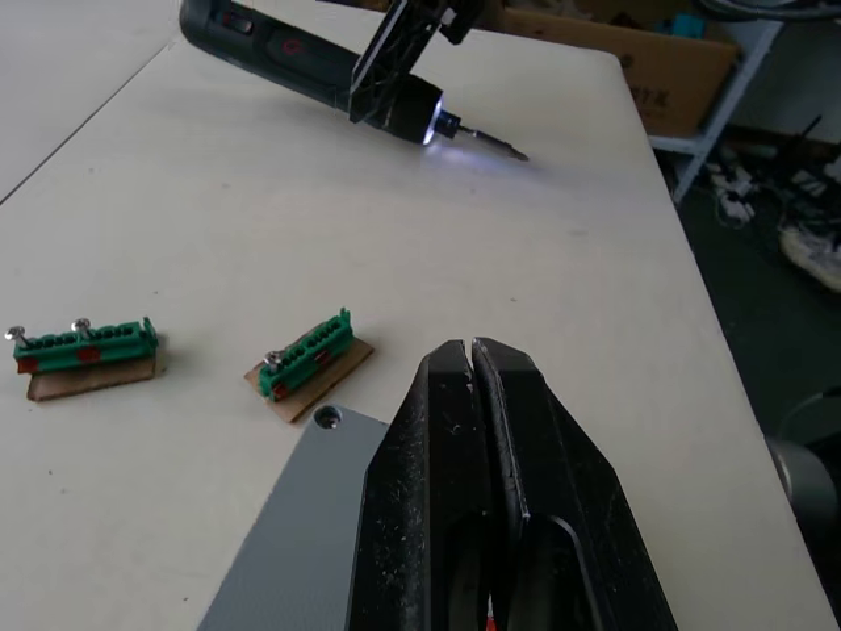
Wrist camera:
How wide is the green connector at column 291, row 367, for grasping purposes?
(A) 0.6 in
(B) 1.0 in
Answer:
A
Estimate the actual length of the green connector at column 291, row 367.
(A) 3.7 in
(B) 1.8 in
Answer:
B
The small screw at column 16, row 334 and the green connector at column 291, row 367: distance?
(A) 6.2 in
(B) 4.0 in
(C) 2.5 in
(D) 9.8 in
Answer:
B
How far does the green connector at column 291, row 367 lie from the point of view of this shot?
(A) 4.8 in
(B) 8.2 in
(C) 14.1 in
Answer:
B
